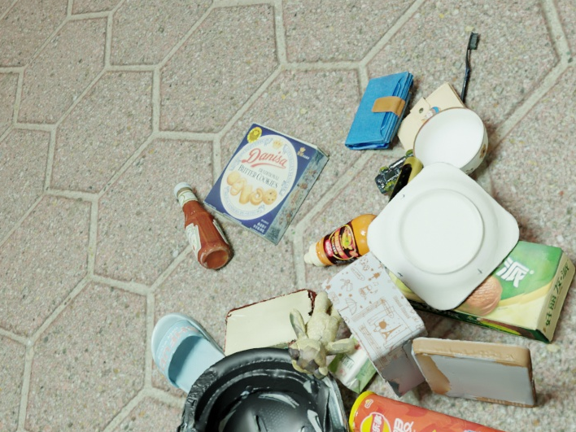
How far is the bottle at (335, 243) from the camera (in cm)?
116.6
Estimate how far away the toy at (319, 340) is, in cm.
105.6
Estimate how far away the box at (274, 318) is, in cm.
115.7
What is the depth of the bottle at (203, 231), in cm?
136.4
